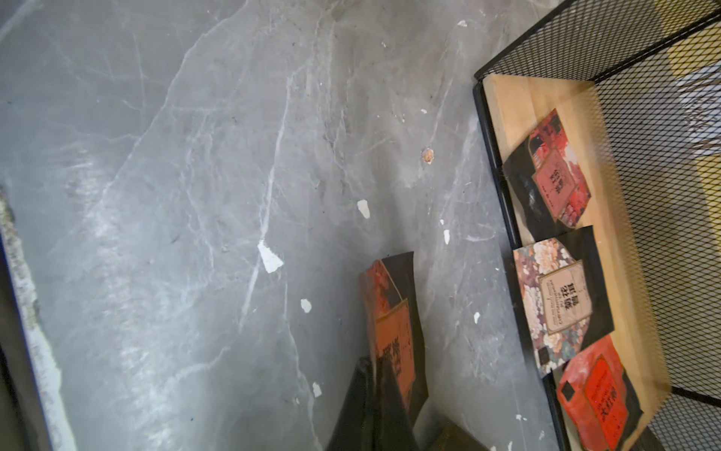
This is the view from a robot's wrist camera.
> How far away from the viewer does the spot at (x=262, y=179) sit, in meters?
Roughly 0.12 m from the viewpoint.
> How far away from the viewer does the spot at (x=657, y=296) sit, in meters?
Roughly 0.24 m from the viewpoint.
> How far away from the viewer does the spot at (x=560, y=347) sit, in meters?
Roughly 0.17 m from the viewpoint.
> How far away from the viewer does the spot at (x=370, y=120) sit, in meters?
Roughly 0.15 m from the viewpoint.
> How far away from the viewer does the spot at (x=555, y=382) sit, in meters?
Roughly 0.17 m from the viewpoint.
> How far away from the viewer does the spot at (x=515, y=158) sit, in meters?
Roughly 0.18 m from the viewpoint.
